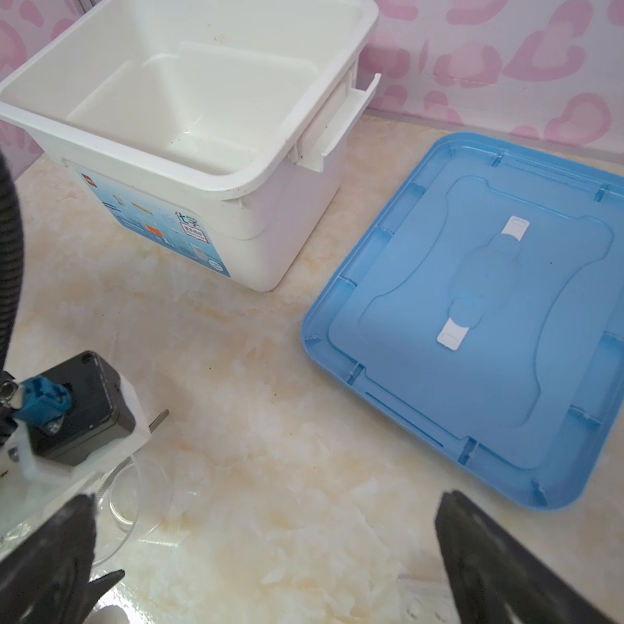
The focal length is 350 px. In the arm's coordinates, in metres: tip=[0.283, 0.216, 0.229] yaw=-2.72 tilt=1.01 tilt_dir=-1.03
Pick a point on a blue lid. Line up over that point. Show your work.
Blue lid: pixel (481, 319)
Spot straight below the gripper: (314, 524)
Offset right in the picture ≈ 0.169 m
Offset up in the picture ≈ 0.154 m
Picture right, in the arm's axes = (cos(yaw), sin(yaw)) = (cos(-2.72), sin(-2.72)) = (-0.912, -0.409)
Picture up, in the arm's axes = (-sin(yaw), cos(yaw)) = (0.409, -0.912)
Move = offset right * picture right + offset up * picture up = 0.169 * (-0.912, -0.409) + 0.154 * (0.409, -0.912) = (-0.091, -0.210) m
Goal = tip + move = (0.283, 0.216) + (-0.091, -0.210) = (0.192, 0.006) m
Distance to move = sqrt((-0.091)^2 + (-0.210)^2) = 0.229 m
Lined up already (within 0.02 m)? 0.229 >= 0.02, so no
